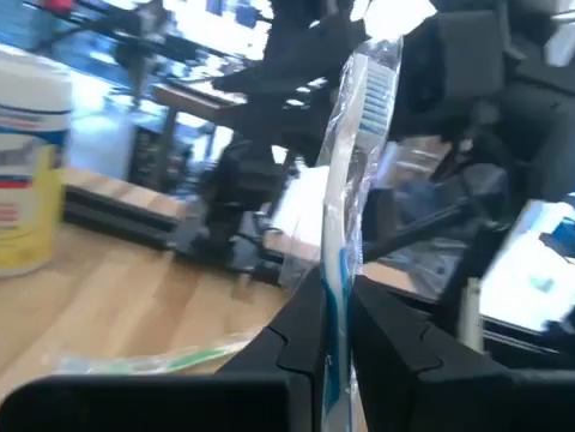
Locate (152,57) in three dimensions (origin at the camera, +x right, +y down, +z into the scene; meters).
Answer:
(-1.220, -1.441, 3.571)

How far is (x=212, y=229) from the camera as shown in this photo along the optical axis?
547 mm

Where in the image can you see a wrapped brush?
(351, 156)

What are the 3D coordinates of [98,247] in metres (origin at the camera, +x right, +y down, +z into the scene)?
(-0.243, 0.041, 0.509)

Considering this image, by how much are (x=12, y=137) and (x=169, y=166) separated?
167.3 centimetres

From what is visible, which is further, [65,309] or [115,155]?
[115,155]

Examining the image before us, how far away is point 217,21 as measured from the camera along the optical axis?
11.497 ft

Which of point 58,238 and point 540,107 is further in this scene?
point 58,238

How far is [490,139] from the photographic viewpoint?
0.775 feet

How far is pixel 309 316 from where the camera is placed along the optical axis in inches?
3.08

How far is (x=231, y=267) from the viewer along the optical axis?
1.759ft

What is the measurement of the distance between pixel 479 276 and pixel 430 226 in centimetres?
11.3

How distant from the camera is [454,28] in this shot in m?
0.187

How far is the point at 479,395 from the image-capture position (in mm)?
40

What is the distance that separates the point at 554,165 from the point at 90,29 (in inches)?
170.41

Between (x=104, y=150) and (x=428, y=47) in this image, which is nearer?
(x=428, y=47)

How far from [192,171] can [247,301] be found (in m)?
2.117

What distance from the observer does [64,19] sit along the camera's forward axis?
372.6cm
